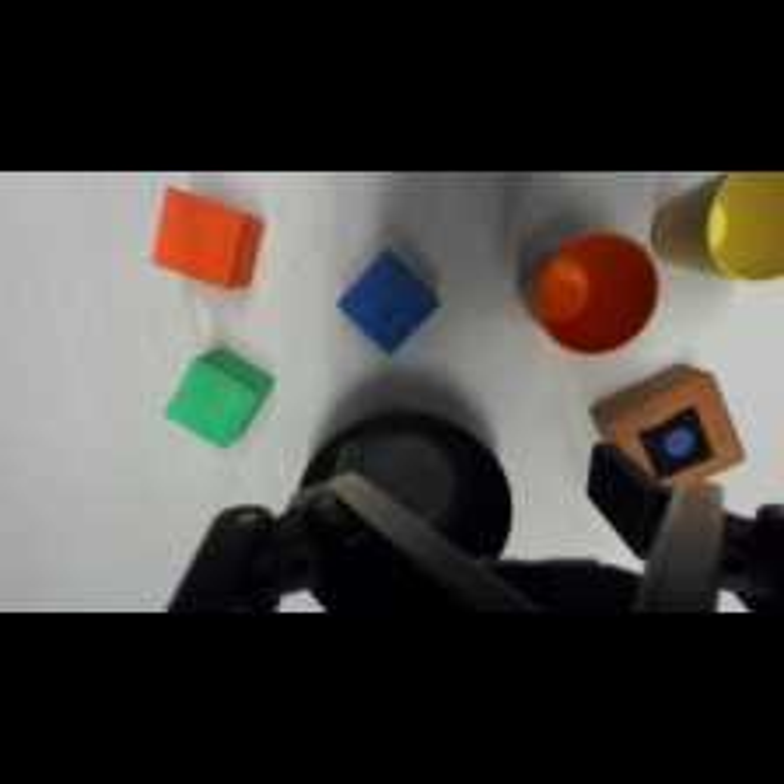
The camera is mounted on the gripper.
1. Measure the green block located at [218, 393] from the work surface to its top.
about 0.046 m
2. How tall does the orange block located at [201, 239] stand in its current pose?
about 0.049 m
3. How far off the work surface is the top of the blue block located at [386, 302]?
about 0.048 m
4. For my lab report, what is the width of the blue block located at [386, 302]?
about 0.053 m
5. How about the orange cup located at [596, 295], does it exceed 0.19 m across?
no
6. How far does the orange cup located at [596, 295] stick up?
about 0.078 m
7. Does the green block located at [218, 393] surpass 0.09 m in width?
no
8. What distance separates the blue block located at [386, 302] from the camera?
about 0.309 m
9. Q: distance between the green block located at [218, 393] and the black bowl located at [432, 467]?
about 0.195 m
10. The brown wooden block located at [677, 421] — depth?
about 0.330 m
